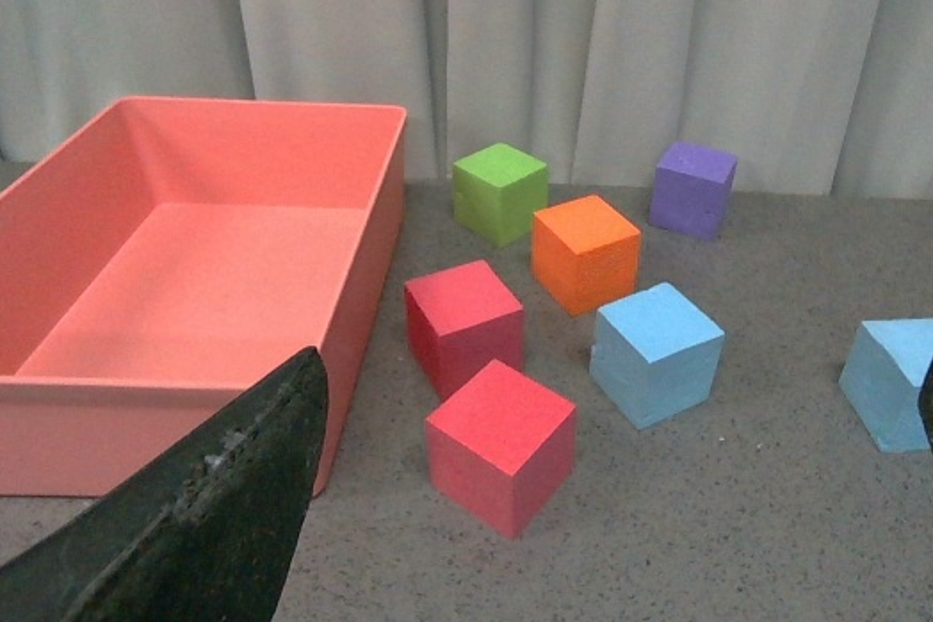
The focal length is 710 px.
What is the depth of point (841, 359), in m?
0.53
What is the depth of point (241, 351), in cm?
49.8
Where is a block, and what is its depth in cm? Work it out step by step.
Location: (501, 439)
Opposite edges: (458, 503), (541, 385)
Size in pixels = sqrt((541 - 458)^2 + (503 - 385)^2) = 144 px
Physical size: about 8.0 cm
Distance = focal length * physical size / size in pixels = 710 * 8.0 / 144 = 39.4 cm
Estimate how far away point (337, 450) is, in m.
0.42
